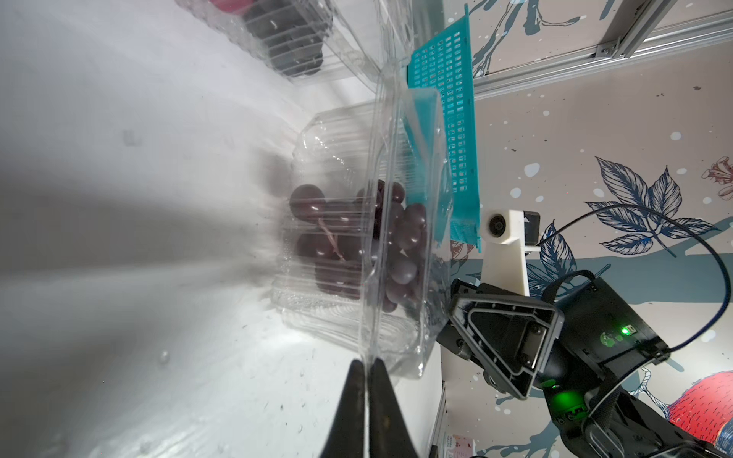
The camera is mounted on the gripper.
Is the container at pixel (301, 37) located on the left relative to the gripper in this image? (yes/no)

yes

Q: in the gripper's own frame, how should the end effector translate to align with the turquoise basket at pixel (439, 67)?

12.0 centimeters to the right, 11.1 centimeters up

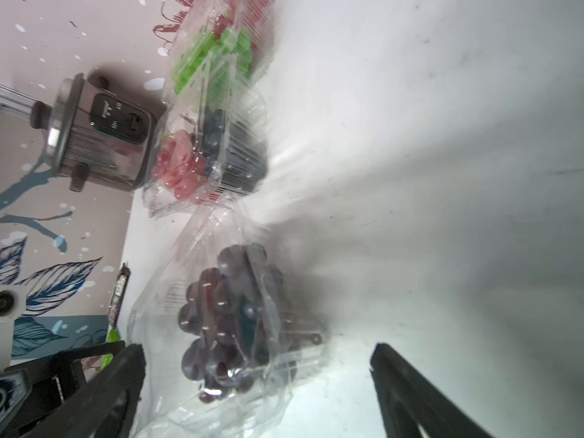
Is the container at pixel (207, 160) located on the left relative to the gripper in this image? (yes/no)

yes

